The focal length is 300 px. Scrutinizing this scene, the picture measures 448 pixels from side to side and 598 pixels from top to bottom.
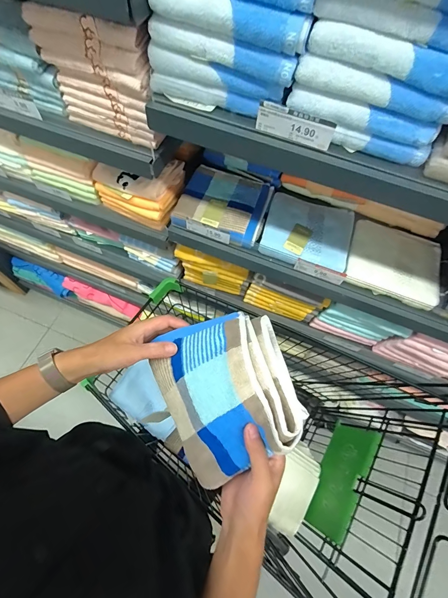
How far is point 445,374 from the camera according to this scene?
0.79 meters

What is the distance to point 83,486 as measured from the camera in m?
0.32

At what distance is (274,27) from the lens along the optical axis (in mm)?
323

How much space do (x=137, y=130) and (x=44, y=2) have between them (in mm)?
180

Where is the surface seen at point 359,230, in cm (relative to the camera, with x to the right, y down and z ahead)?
(30.3, -15.3, 67.7)

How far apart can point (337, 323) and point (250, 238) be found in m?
0.36

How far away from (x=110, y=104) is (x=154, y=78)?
114mm

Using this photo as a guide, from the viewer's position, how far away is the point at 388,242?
659 millimetres

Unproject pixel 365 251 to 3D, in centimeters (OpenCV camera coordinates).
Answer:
(30.3, -10.2, 64.7)

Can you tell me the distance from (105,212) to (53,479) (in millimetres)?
649

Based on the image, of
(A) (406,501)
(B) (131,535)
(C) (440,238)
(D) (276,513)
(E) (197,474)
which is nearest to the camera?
(B) (131,535)

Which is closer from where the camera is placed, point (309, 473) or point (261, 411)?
point (261, 411)

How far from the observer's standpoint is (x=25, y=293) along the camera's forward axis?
5.766 ft

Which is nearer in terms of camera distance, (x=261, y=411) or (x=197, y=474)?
(x=261, y=411)

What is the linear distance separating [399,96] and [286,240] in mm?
327

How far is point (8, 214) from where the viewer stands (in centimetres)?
105.4

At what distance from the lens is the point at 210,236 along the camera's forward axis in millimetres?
669

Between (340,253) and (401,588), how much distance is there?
597 mm

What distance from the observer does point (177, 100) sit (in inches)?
17.36

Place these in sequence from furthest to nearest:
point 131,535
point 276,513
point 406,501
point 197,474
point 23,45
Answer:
point 276,513 > point 406,501 > point 23,45 > point 197,474 > point 131,535

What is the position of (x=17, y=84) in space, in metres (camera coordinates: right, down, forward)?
(-0.377, -0.391, 0.554)

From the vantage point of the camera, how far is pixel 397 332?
71.7 centimetres

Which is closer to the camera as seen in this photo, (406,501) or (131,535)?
(131,535)
